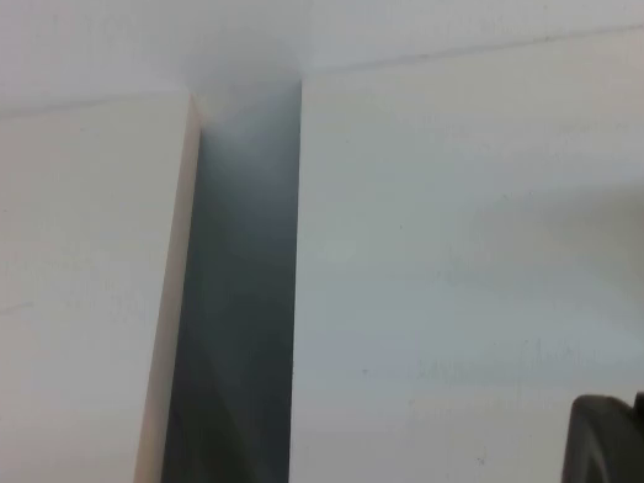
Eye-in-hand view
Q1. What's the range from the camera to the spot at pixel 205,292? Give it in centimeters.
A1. Looks like 75.1 centimetres.

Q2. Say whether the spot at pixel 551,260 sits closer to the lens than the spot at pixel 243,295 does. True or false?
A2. true

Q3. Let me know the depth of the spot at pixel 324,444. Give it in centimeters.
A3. 31.9 centimetres, roughly.

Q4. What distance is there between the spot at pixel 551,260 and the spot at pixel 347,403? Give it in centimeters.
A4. Roughly 13.6 centimetres.

